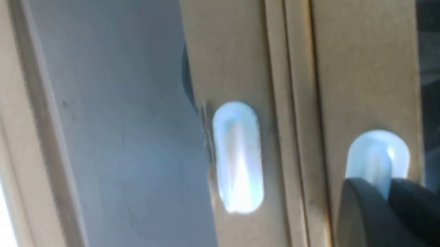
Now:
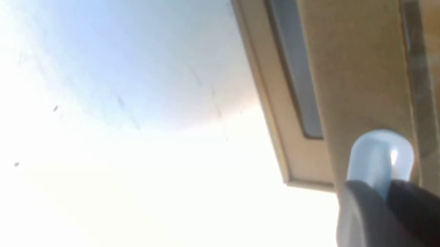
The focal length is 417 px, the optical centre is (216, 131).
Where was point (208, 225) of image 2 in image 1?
out of view
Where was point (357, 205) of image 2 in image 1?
on the gripper
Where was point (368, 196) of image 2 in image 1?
on the gripper
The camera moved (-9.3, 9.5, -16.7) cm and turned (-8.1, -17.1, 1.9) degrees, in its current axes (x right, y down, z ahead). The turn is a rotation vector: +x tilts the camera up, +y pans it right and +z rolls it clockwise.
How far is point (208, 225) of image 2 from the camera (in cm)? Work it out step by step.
Match in image 1: out of view, so can't triangulate
Depth by eye ≈ 33.4 cm
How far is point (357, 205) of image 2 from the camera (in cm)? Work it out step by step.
Match in image 1: it moves with the camera, so can't triangulate
Depth by eye ≈ 9.5 cm
